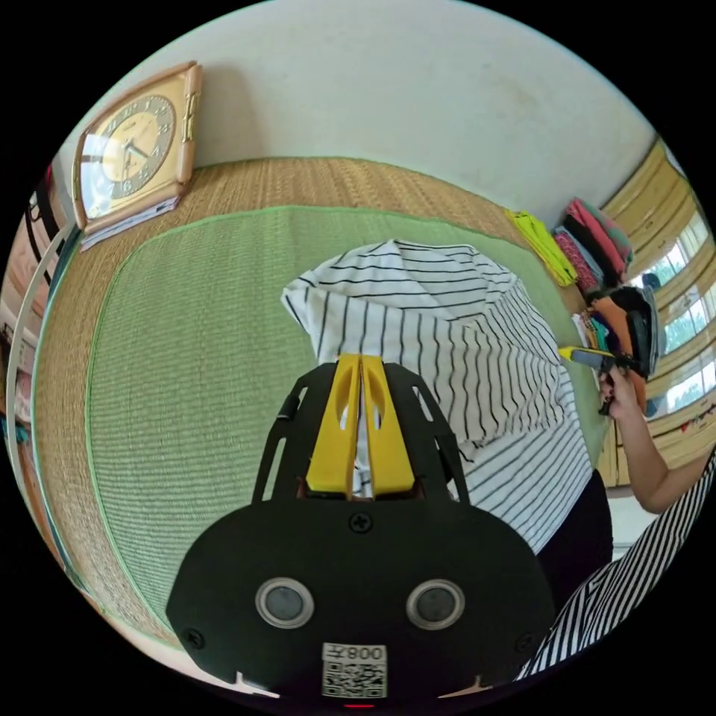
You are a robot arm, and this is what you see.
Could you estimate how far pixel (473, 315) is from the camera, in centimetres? 26.7 cm.
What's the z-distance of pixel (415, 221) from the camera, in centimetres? 31.0 cm.
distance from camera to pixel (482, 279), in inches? Looks like 11.6 in.
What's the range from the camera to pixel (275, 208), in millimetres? The depth is 241 mm.
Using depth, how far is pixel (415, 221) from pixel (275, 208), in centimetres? They're about 23.3 cm apart.
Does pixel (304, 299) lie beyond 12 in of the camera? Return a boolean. false
